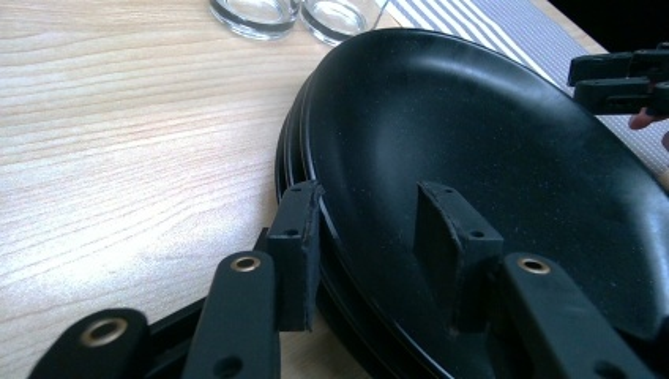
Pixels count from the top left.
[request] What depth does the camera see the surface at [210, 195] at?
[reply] 0.151 m
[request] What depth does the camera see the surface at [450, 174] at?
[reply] 0.185 m
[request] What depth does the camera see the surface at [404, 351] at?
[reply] 0.082 m
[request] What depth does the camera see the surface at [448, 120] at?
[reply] 0.202 m
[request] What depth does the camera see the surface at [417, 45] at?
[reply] 0.203 m
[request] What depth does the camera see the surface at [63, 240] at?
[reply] 0.122 m
